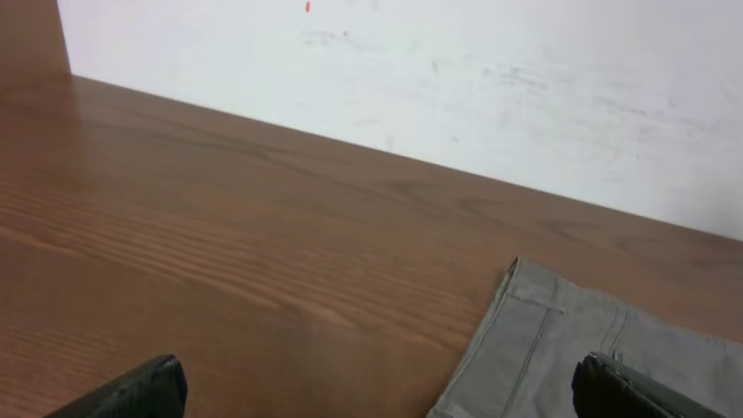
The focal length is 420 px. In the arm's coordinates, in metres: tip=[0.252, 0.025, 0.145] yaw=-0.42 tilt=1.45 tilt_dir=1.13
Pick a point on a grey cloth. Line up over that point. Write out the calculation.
Grey cloth: pixel (501, 416)
Going straight down, the gripper lands: below the picture
Gap right in the picture ≈ 0.118 m
Gap up in the picture ≈ 0.104 m
Picture right, in the arm's axes = (cos(yaw), sin(yaw)) = (cos(-0.42), sin(-0.42)) = (0.913, -0.408)
Picture up, in the arm's axes = (-sin(yaw), cos(yaw)) = (0.408, 0.913)
Move = gap right × picture right + gap up × picture up = 0.118 × (0.913, -0.408) + 0.104 × (0.408, 0.913) = (0.150, 0.047) m
Goal = tip + move = (0.252, 0.025) + (0.150, 0.047) = (0.402, 0.072) m
Length of the move = √(0.150² + 0.047²) = 0.157 m
Lined up before moving (within 0.02 m)? 0.157 ≥ 0.02, so no
